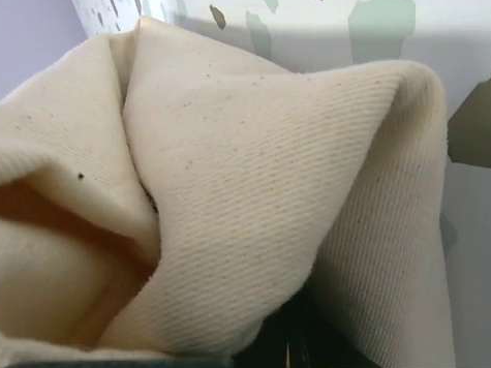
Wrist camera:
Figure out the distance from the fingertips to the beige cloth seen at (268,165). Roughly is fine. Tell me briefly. I'd put it at 0.09 m.
